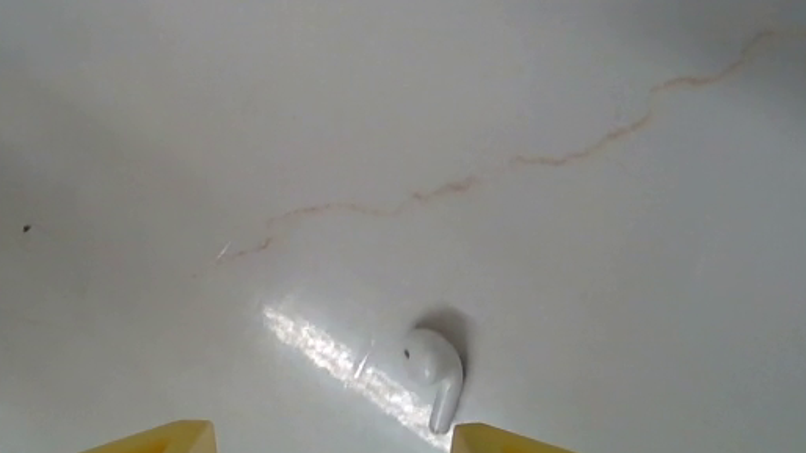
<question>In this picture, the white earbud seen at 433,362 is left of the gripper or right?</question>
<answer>That's right.</answer>
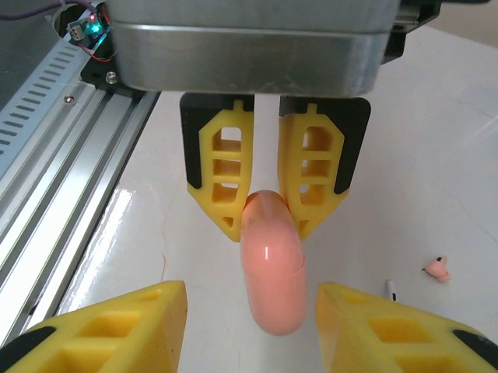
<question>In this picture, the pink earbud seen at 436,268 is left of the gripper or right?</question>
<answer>That's right.</answer>
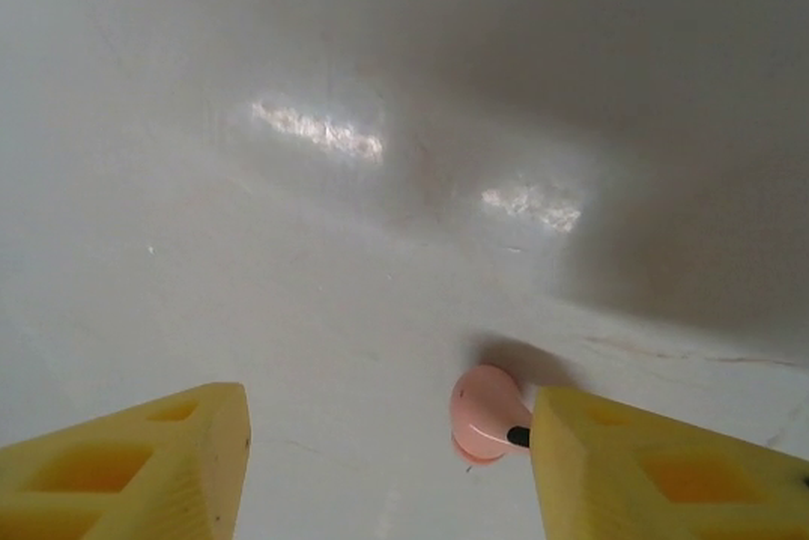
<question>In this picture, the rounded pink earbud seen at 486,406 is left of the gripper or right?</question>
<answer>That's right.</answer>
